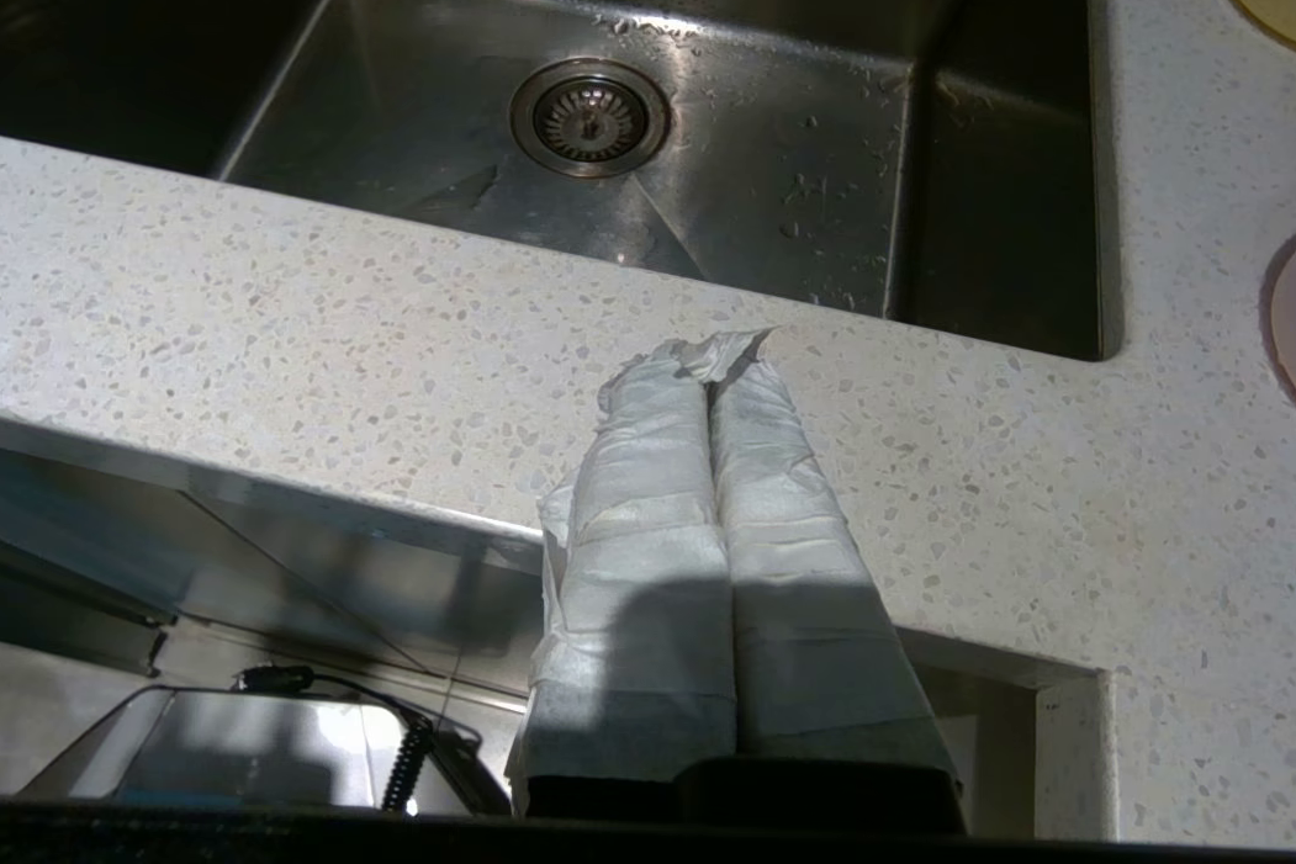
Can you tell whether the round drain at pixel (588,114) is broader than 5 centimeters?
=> yep
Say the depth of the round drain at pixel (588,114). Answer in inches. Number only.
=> 23.0
